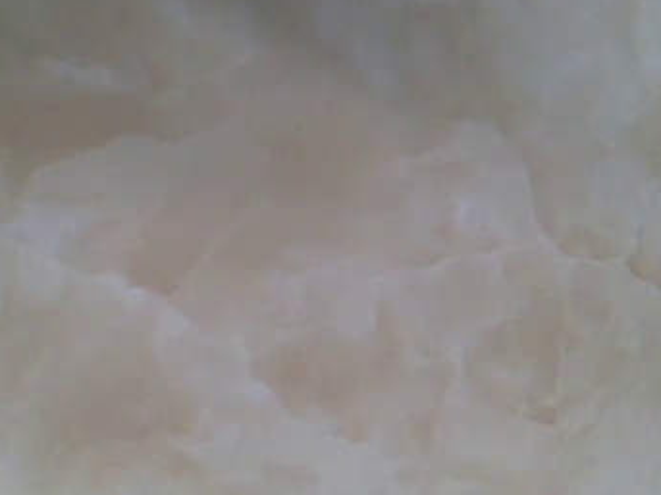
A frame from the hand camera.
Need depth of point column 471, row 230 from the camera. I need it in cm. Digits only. 17.4
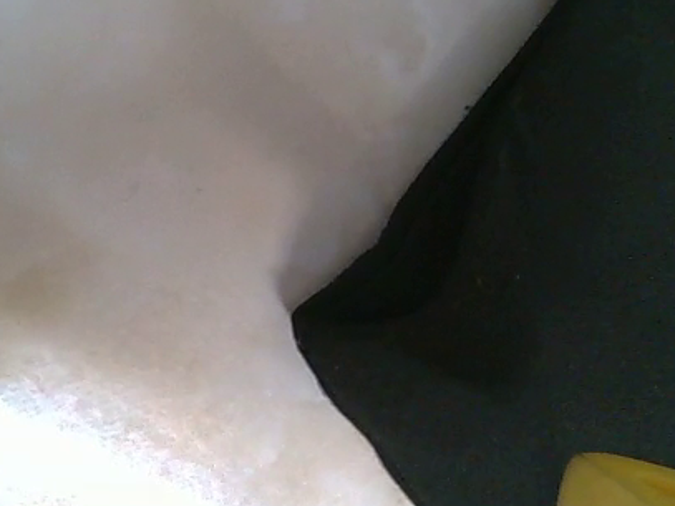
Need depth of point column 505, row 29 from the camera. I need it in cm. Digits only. 10.9
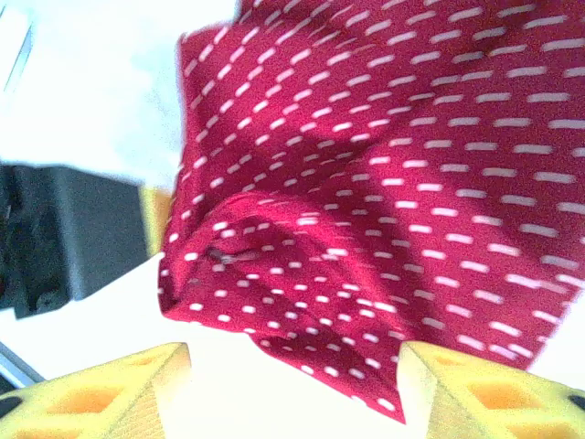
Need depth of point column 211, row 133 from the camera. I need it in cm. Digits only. 19.7
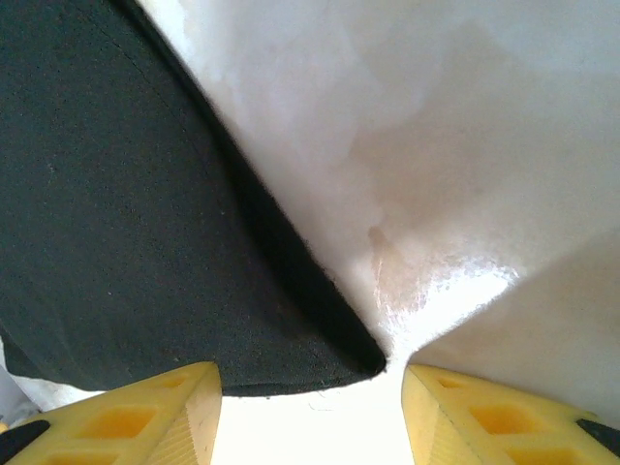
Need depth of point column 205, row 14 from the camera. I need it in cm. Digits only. 7.4
